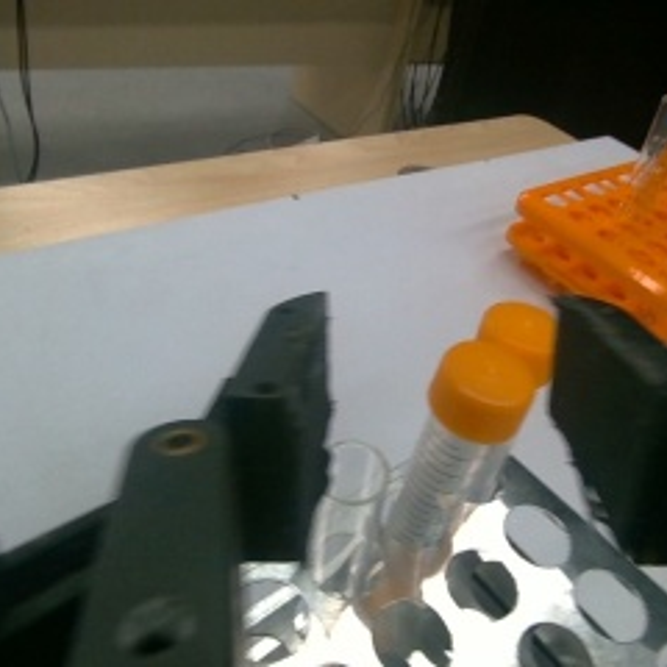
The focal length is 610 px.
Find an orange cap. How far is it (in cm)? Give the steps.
Pixel: (484, 384)
Endpoints: (436, 372), (527, 413)
Apparent size = sqrt((527 - 436)**2 + (413 - 372)**2) = 100 px
True size ~ 2.0 cm
Depth = focal length * true size / apparent size = 610 * 2.0 / 100 = 12.2 cm
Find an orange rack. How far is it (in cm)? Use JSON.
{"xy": [604, 254], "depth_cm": 35.1}
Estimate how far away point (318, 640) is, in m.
0.131
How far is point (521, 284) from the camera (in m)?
0.393
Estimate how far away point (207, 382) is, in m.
0.278
